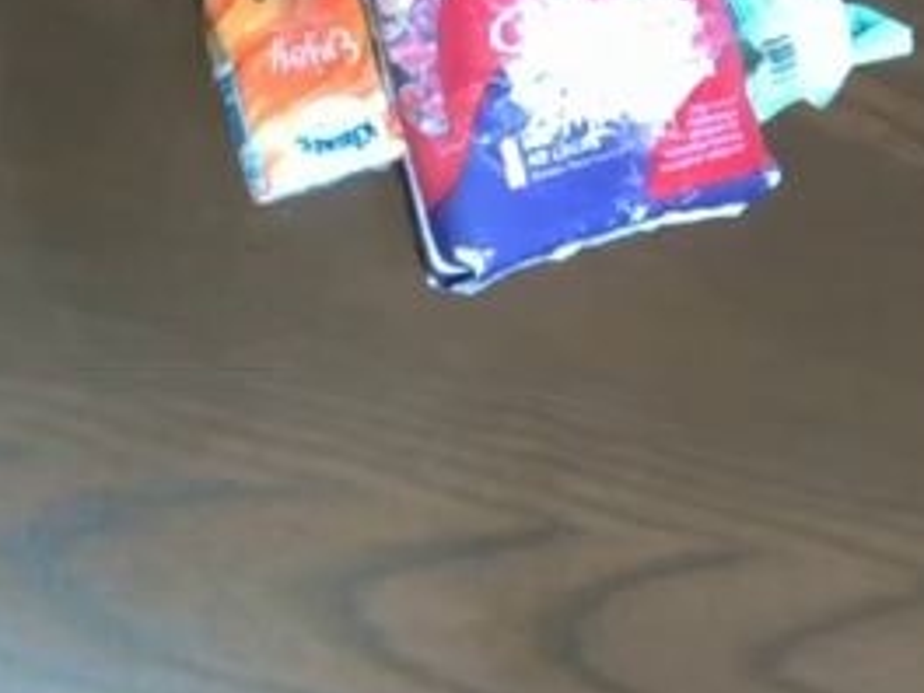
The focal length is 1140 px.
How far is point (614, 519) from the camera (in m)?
0.458
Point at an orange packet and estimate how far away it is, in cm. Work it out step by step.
Position in the image: (288, 22)
Endpoints: (224, 97), (377, 58)
Span in the image = sqrt((377 - 224)**2 + (97 - 58)**2) = 158 px
Actual span ~ 5.4 cm
Distance from the camera = focal length * actual span / span in the image = 1140 * 5.4 / 158 = 39.0 cm
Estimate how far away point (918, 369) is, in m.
0.497
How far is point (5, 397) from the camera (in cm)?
39.6
